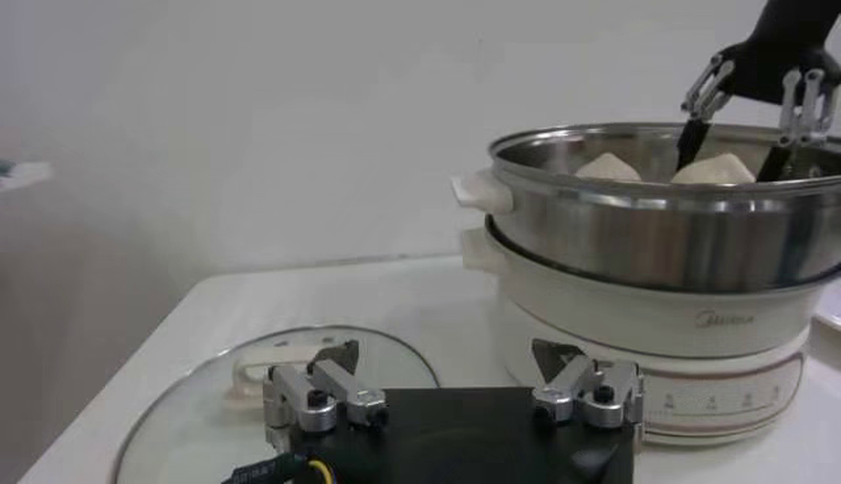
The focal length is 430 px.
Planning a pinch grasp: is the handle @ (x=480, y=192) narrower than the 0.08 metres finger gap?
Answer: Yes
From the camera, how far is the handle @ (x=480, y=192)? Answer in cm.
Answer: Its depth is about 36.1 centimetres.
